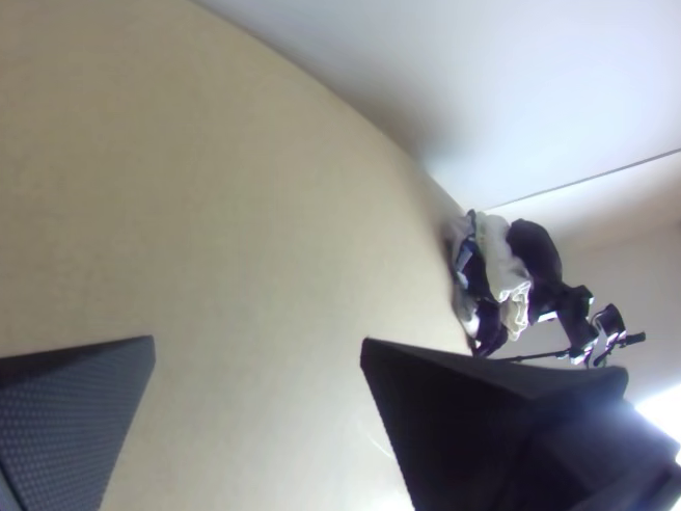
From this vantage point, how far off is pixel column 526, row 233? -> Looks like 0.741 metres.
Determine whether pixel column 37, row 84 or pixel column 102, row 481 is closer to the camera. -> The closer one is pixel column 102, row 481.
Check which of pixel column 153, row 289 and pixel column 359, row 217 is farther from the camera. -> Pixel column 359, row 217, I'd say.
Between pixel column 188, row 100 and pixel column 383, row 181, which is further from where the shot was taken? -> Probably pixel column 383, row 181.
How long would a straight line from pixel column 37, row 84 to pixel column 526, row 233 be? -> Somewhere around 0.871 metres.
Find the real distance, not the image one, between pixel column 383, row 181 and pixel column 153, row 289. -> My estimate is 0.450 metres.
